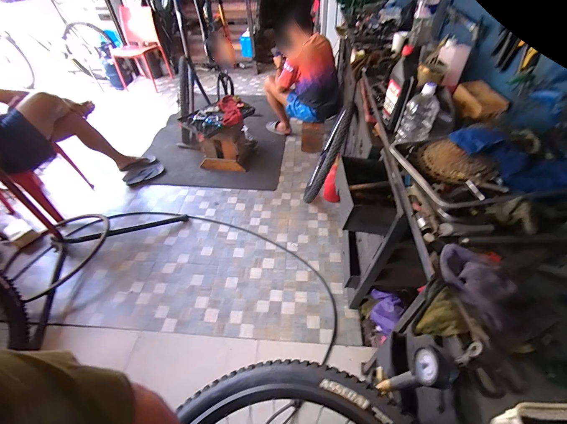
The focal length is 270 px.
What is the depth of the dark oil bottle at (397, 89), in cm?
92.0
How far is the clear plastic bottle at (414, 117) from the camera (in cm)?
80.0
